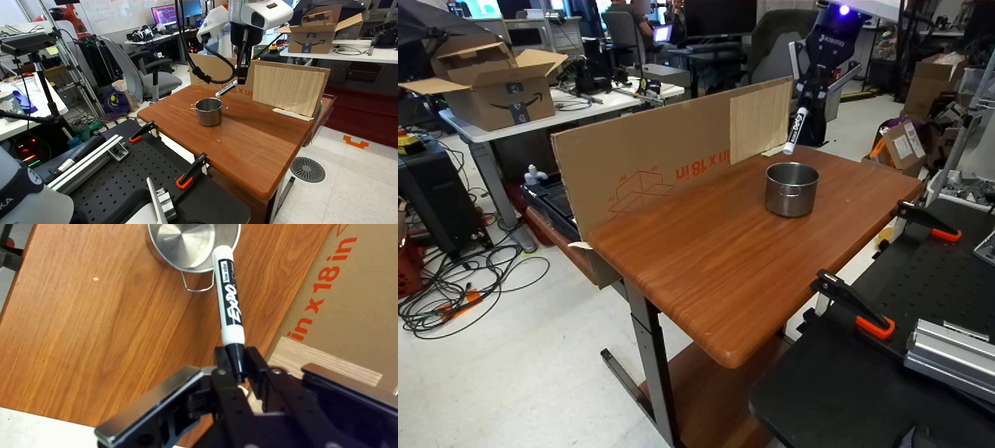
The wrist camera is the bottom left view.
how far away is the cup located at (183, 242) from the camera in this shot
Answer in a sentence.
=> The depth of the cup located at (183, 242) is 27.9 centimeters.
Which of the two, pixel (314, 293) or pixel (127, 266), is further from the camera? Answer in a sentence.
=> Of pixel (314, 293) and pixel (127, 266), the camera is farther from pixel (314, 293).
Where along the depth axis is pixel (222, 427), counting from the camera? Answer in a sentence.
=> Seen from the camera, pixel (222, 427) lies at a depth of 8.7 centimeters.
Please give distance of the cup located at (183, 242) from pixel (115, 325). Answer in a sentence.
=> In the real scene, the cup located at (183, 242) and pixel (115, 325) are separated by 13.1 centimeters, point to point.
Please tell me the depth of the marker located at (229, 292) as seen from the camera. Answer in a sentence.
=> The range from the camera to the marker located at (229, 292) is 18.0 centimeters.
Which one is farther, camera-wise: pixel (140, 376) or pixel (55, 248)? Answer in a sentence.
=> For pixel (140, 376) versus pixel (55, 248), the deeper object is pixel (140, 376).
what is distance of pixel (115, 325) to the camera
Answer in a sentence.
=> Seen from the camera, pixel (115, 325) lies at a depth of 28.4 centimeters.
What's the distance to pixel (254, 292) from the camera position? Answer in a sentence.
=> The camera sees pixel (254, 292) at a depth of 32.2 centimeters.
